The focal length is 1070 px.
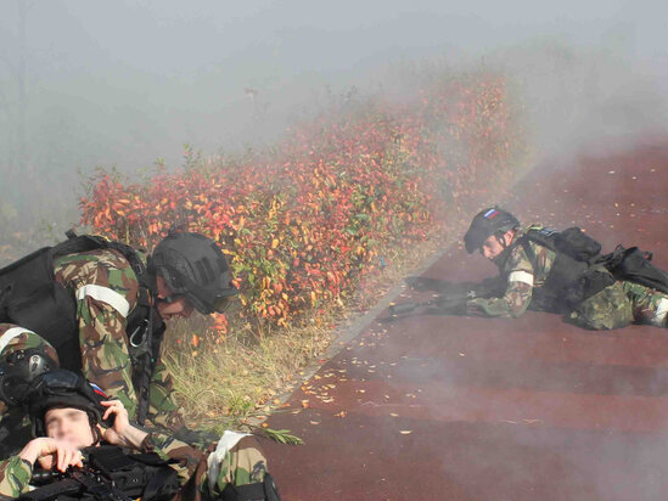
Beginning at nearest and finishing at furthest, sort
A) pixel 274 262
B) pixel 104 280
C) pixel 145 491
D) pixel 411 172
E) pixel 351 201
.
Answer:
pixel 145 491
pixel 104 280
pixel 274 262
pixel 351 201
pixel 411 172

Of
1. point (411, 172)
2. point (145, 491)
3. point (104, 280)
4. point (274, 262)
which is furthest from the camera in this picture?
point (411, 172)

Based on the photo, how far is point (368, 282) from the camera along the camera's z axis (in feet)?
30.0

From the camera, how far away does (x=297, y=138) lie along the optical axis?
9209mm

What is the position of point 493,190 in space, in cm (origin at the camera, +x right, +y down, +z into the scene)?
(199, -75, 1344)

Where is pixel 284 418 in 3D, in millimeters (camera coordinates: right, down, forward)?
(-287, 967, 6077)

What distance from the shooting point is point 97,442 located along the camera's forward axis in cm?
390

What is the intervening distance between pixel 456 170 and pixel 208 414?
21.3 feet

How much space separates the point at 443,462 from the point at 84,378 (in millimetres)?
2028

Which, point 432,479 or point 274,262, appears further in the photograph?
point 274,262

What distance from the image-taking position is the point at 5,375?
4277 millimetres

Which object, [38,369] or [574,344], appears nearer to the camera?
[38,369]

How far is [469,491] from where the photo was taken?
5089 millimetres

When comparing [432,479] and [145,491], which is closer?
[145,491]

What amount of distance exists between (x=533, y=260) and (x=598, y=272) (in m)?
0.48

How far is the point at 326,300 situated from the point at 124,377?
3.68 metres

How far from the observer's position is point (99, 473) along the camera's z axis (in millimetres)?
3790

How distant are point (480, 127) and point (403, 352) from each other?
19.9 ft

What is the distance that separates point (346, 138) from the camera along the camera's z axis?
934cm

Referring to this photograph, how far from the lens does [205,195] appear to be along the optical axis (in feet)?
22.2

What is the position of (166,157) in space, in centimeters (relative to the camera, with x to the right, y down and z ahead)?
(-213, -117, 1351)

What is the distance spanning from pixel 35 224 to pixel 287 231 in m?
4.38

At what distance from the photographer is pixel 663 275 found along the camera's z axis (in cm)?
782
